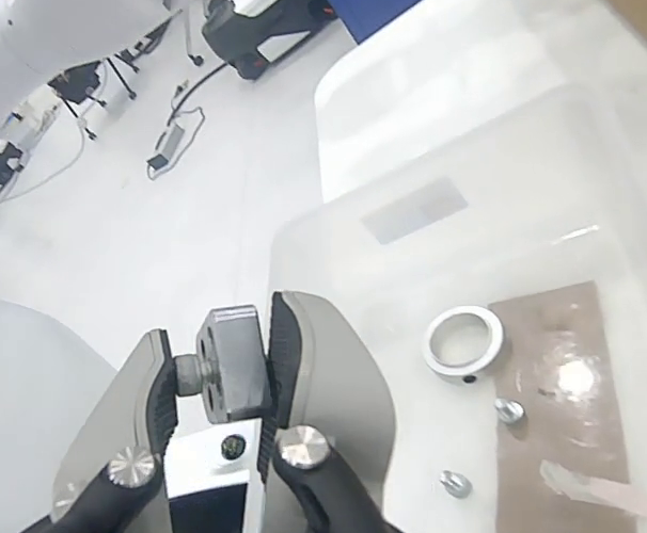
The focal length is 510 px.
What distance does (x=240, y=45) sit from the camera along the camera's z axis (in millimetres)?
2213

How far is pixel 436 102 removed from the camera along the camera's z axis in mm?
510

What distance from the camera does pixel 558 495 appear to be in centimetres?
27.5

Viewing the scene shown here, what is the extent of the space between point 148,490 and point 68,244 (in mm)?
2972

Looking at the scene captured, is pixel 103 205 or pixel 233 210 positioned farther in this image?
pixel 103 205

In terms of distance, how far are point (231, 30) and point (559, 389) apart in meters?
2.158

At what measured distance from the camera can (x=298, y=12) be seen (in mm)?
2309

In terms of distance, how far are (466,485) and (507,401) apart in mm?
53

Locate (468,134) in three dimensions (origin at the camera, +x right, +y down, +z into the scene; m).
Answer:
(0.080, -0.072, 0.318)

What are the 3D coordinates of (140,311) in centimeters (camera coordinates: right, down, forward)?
(-69.4, 16.9, 195.6)

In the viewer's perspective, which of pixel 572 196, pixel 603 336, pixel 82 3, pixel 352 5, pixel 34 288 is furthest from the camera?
pixel 34 288

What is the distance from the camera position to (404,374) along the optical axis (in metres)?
0.361

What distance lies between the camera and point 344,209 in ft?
1.156

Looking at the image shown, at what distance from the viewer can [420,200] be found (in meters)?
0.352

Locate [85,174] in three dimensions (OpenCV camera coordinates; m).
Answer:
(-1.487, -0.628, 3.186)

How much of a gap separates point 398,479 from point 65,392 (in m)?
0.229

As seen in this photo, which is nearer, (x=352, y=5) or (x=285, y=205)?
(x=352, y=5)

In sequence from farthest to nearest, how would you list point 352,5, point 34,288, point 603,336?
point 34,288 → point 352,5 → point 603,336

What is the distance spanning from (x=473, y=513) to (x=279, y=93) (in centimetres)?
229.5

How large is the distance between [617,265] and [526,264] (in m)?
0.048

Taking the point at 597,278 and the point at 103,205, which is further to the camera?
the point at 103,205

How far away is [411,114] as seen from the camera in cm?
52.0

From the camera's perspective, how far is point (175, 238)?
7.056 ft
